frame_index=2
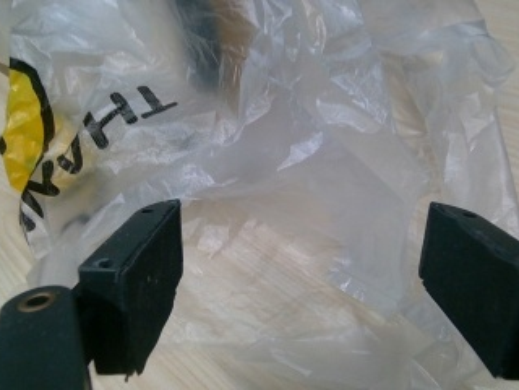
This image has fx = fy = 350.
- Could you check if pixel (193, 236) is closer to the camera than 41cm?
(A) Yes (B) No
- A
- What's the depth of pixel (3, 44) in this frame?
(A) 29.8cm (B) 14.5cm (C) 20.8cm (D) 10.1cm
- A
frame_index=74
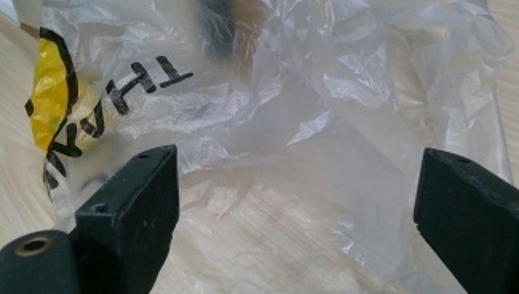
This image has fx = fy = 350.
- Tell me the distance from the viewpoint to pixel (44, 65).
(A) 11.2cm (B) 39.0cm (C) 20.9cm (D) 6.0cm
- C
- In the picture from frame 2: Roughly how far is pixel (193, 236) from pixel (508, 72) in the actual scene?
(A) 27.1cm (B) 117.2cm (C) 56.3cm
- A
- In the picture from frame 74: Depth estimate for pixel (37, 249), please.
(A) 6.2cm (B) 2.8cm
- A
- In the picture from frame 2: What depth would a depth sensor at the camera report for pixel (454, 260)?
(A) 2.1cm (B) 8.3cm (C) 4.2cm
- B
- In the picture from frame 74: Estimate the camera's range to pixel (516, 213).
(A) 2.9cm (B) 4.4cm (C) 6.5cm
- C
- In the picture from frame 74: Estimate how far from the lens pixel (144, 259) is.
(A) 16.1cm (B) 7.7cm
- B
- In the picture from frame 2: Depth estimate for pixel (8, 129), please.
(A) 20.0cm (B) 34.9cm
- A
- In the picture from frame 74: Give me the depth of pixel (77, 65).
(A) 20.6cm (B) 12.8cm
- A
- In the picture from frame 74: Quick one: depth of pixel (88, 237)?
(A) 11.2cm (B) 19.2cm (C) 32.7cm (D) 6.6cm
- D
